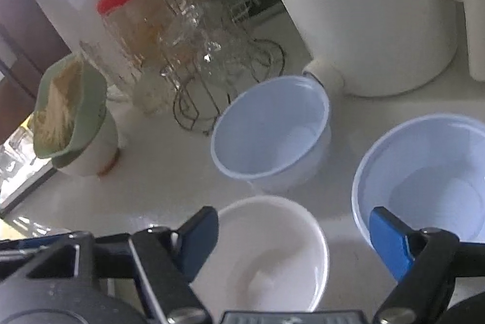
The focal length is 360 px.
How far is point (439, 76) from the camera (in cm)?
33.4
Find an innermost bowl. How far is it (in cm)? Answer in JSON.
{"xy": [275, 122], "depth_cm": 36.8}
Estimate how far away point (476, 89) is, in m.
0.31
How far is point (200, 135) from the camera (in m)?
0.42
